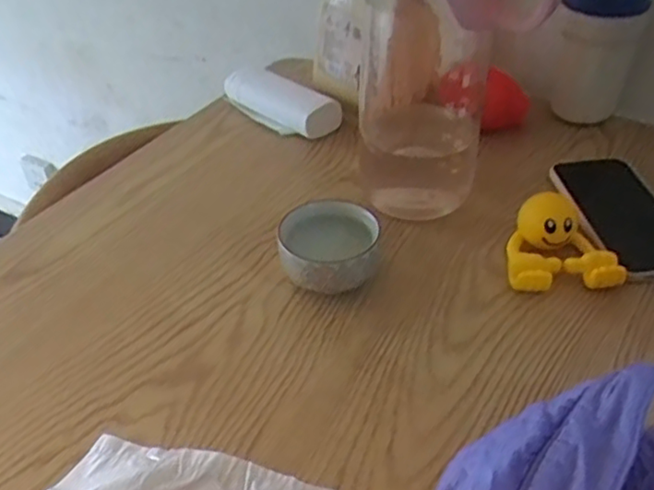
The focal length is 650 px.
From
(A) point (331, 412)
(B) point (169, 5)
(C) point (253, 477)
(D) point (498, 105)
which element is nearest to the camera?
(C) point (253, 477)

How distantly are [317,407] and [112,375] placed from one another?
0.151 m

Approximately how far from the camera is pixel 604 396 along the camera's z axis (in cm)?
30.9

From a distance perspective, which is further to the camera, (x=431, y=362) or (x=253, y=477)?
(x=431, y=362)

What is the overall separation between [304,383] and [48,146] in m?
1.123

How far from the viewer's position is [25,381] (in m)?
0.466

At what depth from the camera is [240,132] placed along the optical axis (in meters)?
0.741

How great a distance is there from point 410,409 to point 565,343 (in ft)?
0.430

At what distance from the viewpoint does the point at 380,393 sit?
0.452m

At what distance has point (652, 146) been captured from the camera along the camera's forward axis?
676mm

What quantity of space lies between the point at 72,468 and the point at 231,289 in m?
0.184

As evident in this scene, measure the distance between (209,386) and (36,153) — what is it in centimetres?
113.1

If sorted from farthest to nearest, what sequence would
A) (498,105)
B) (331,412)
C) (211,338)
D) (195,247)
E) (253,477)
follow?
(498,105), (195,247), (211,338), (331,412), (253,477)

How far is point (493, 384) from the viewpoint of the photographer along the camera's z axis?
1.514ft

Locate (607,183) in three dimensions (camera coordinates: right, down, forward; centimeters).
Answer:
(28.4, -6.2, 65.4)

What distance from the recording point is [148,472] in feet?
1.275

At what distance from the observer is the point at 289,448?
420 millimetres

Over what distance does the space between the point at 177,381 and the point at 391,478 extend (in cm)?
16.6

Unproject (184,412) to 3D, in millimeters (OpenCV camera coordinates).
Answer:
(-97, 114, 441)

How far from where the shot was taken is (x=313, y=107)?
2.286ft

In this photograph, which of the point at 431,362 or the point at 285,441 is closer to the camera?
the point at 285,441

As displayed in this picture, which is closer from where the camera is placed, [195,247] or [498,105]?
[195,247]

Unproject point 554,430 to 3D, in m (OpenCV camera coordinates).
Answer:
(0.107, 0.088, 0.305)
